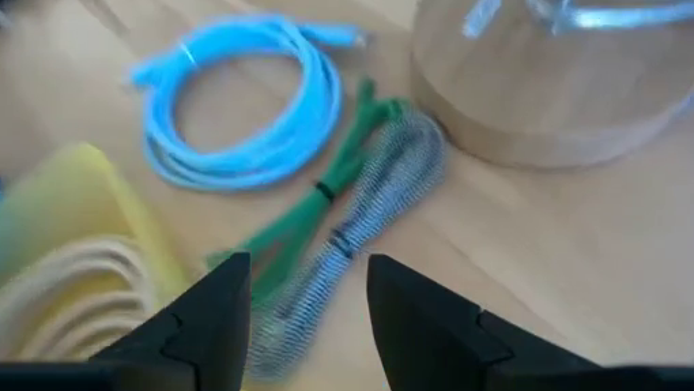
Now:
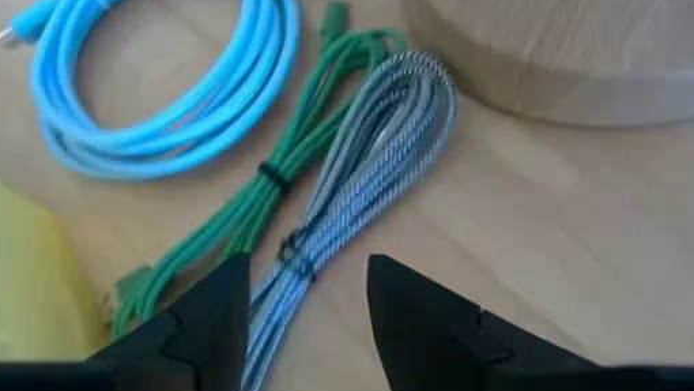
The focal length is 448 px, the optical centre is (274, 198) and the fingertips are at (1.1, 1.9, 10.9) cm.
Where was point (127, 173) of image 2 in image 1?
[215, 185]
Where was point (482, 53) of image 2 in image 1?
[461, 118]
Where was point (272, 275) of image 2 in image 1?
[324, 252]
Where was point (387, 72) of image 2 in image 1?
[401, 126]
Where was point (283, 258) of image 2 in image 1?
[332, 242]
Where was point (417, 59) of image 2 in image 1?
[420, 118]
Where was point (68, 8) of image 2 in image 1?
[173, 69]
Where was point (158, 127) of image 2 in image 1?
[243, 154]
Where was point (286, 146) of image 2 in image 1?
[333, 171]
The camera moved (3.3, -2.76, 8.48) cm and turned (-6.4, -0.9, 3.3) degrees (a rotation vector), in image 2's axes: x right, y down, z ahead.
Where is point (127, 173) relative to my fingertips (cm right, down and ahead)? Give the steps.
In image 1: (215, 185)
Lens distortion: small
With the camera's turn undone = (215, 185) rotated by (6.4, 0.9, -3.3) degrees = (220, 138)
Shift in x = 220 - 127 = 93 px
Pixels from centre = 220 - 274 = -54 px
Depth = (focal length * move right - pixels from centre * move ahead) / shift = (448 * 3.3 - (-54) * 8.48) / 93 = (1478.4 - (-457.92)) / 93 = 1936.32 / 93 = 20.8 cm
Right of the camera = (x - centre x) * depth / focal length = (127 - 274) * 20.8 / 448 = -6.8 cm
Down from the camera = (y - centre y) * depth / focal length = (173 - 198) * 20.8 / 448 = -1.2 cm
From the fingertips = (right, down, depth) - fingertips = (-6.8, -1.2, 20.8) - (1.1, 1.9, 10.9) = (-7.9, -3.1, 9.9) cm
Is that point where the fingertips would close? no
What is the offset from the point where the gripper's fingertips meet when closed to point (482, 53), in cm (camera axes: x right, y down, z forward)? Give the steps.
In image 1: (461, 118)
Lens distortion: small, but the point shifts too little to triangulate reliably
Depth ≈ 15.0 cm
Right of the camera = (x - centre x) * depth / focal length = (482 - 274) * 15.0 / 448 = 7.0 cm
Down from the camera = (y - centre y) * depth / focal length = (53 - 198) * 15.0 / 448 = -4.9 cm
From the fingertips = (right, down, depth) - fingertips = (7.0, -4.9, 15.0) - (1.1, 1.9, 10.9) = (5.9, -6.8, 4.1) cm
Is that point where the fingertips would close? no
